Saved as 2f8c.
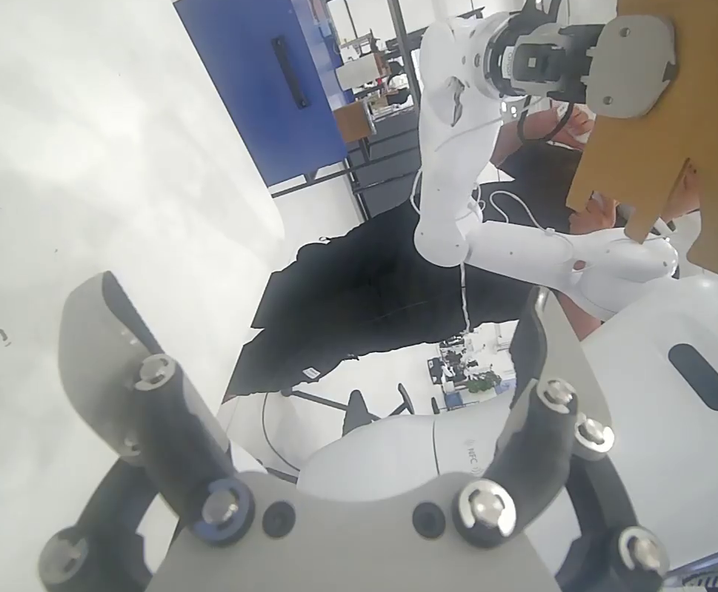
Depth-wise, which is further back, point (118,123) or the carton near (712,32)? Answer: point (118,123)
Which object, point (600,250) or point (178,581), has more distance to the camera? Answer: point (600,250)
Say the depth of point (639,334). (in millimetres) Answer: approximately 363 millimeters
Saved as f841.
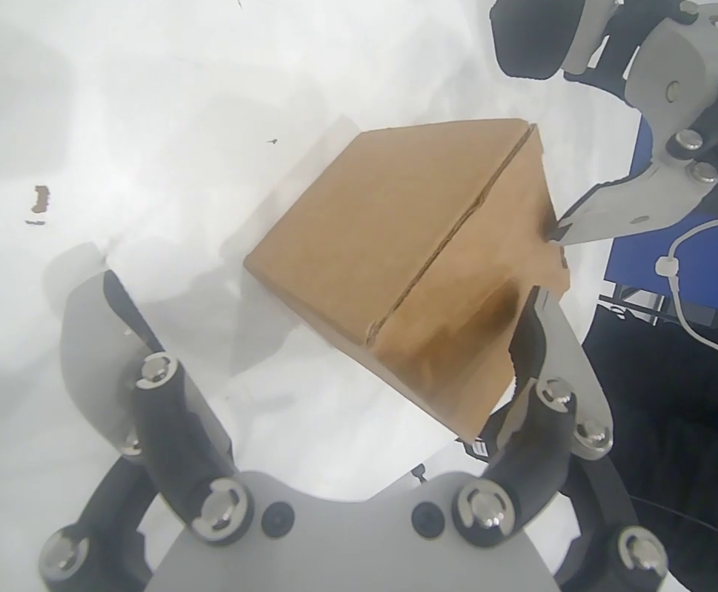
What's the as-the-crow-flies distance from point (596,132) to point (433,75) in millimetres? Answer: approximately 227 millimeters
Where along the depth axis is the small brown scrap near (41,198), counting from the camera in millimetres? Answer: approximately 96 millimeters
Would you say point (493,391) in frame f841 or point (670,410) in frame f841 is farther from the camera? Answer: point (670,410) in frame f841
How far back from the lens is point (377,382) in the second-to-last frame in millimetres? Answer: approximately 3493 millimeters
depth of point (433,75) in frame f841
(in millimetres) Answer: approximately 171 millimeters
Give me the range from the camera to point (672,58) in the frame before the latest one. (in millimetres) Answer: approximately 183 millimeters
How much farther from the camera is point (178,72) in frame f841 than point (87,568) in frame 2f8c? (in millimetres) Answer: 45 millimeters
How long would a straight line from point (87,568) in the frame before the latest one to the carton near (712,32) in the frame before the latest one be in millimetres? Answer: approximately 322 millimeters
